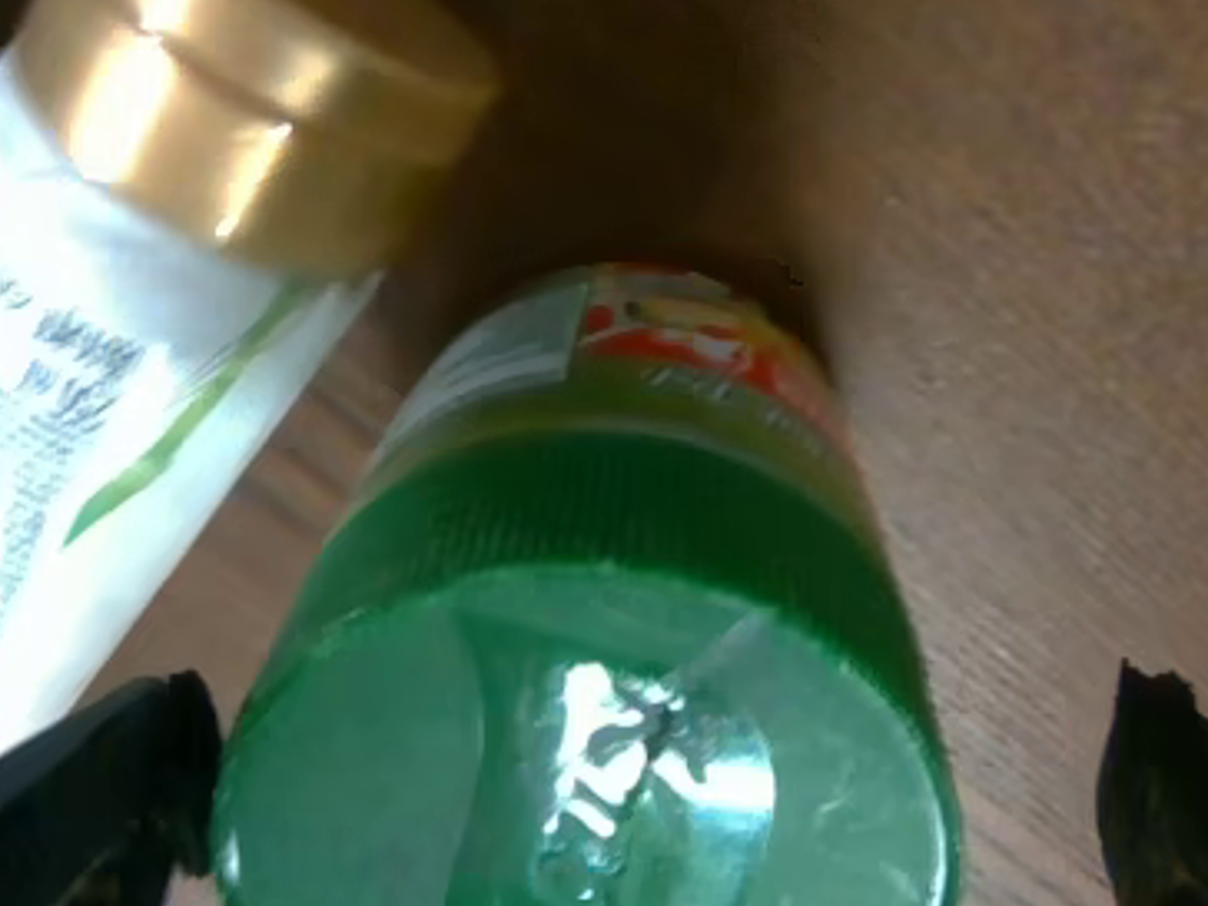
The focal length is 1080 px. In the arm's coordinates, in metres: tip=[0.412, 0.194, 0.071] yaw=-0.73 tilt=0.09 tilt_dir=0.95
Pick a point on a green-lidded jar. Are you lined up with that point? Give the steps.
Green-lidded jar: at (585, 748)
Going straight down, the gripper lands at: (628, 746)
Gap right in the picture ≈ -0.004 m
Gap up in the picture ≈ 0.002 m
Picture right, in the arm's axes = (cos(yaw), sin(yaw)) = (cos(-0.73), sin(-0.73)) = (0.745, -0.667)
Picture up, in the arm's axes = (-sin(yaw), cos(yaw)) = (0.667, 0.745)
Move = gap right · picture right + gap up · picture up = -0.004 · (0.745, -0.667) + 0.002 · (0.667, 0.745) = (-0.002, 0.004) m
New position = tip + move = (0.412, 0.194) + (-0.002, 0.004) = (0.410, 0.198) m
Length of the move = √((-0.002)² + 0.004²) = 0.004 m
Lined up (within 0.02 m)? 0.004 < 0.02, so yes
